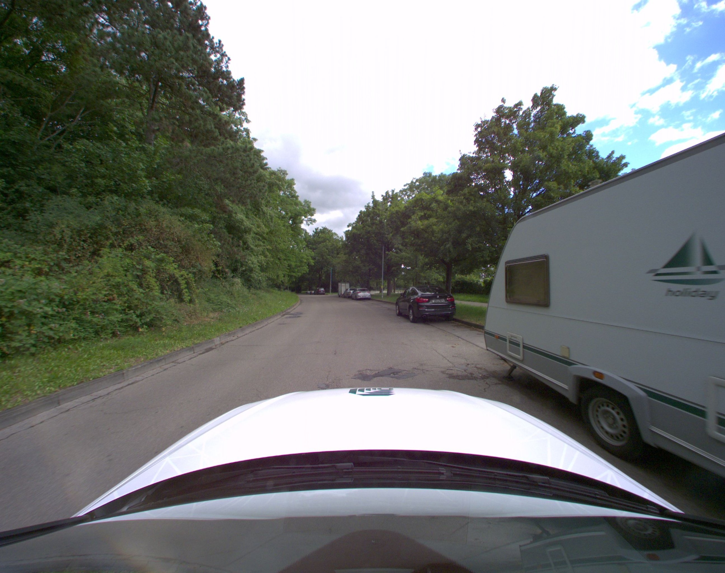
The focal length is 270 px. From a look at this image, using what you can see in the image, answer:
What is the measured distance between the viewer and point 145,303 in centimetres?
697

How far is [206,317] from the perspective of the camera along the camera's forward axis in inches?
396

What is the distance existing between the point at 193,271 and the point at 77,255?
2697 mm

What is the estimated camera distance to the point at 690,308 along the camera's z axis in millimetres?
1833

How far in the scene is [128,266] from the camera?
697cm

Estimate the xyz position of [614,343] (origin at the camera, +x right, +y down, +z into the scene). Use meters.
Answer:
(2.17, 0.51, 2.38)

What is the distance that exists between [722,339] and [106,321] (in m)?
9.00

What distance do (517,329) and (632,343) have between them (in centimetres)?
163

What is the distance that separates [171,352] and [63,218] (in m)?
4.74

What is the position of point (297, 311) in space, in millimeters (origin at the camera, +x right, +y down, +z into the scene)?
(-4946, 1857, 19048)

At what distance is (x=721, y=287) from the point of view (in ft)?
5.50

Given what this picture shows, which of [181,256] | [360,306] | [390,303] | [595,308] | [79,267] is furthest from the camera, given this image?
[390,303]

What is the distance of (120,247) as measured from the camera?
7.45 m

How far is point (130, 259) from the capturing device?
7114mm

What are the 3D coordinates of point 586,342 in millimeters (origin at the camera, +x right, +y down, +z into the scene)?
(2161, 561, 2673)

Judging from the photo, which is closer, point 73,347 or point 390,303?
point 73,347

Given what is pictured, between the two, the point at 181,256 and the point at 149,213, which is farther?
the point at 181,256

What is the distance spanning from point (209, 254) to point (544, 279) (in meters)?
9.99

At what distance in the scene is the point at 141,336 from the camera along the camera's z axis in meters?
6.16

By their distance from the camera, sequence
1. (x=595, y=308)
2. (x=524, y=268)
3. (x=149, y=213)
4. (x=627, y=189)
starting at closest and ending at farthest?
(x=627, y=189)
(x=595, y=308)
(x=524, y=268)
(x=149, y=213)

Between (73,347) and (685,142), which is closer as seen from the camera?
(685,142)

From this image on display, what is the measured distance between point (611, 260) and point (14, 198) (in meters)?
14.7

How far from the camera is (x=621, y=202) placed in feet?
7.55
